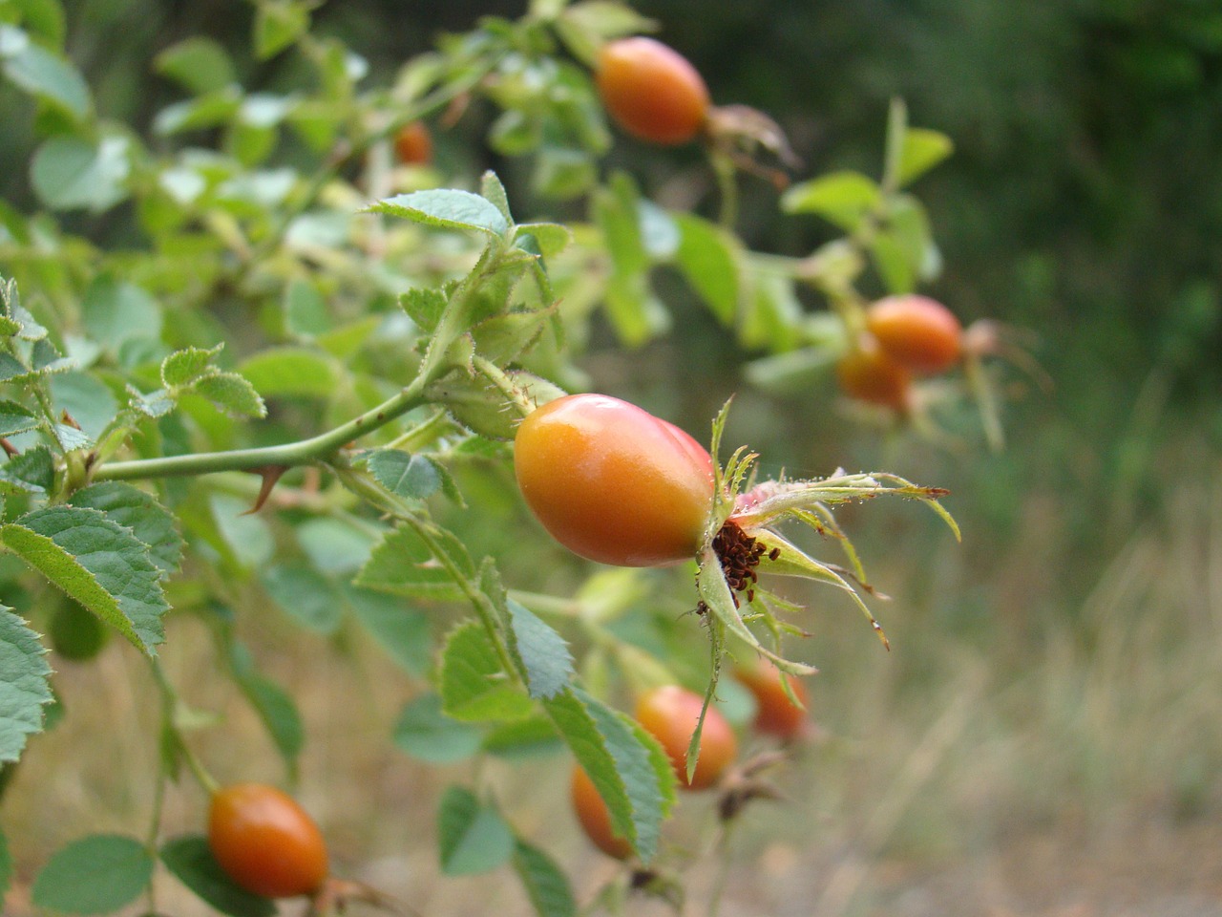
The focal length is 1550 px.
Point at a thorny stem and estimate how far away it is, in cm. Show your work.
Pixel: (269, 454)
Edge pixels: (93, 479), (423, 402)
Apparent size = sqrt((423 - 93)^2 + (479 - 402)^2) = 339 px
True size: about 3.2 cm
Depth = focal length * true size / apparent size = 1550 * 3.2 / 339 = 14.6 cm
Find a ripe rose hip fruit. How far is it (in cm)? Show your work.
Pixel: (614, 480)
Edge pixels: (518, 429), (704, 527)
Apparent size = sqrt((704 - 518)^2 + (527 - 429)^2) = 210 px
True size: about 1.8 cm
Depth = focal length * true size / apparent size = 1550 * 1.8 / 210 = 13.3 cm
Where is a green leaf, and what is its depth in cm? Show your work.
Pixel: (618, 765)
Edge pixels: (567, 689), (657, 851)
Apparent size = sqrt((657 - 567)^2 + (851 - 689)^2) = 185 px
True size: about 1.9 cm
Depth = focal length * true size / apparent size = 1550 * 1.9 / 185 = 15.9 cm
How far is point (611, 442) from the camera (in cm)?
13.5
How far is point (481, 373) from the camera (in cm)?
14.1
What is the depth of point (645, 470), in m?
0.136
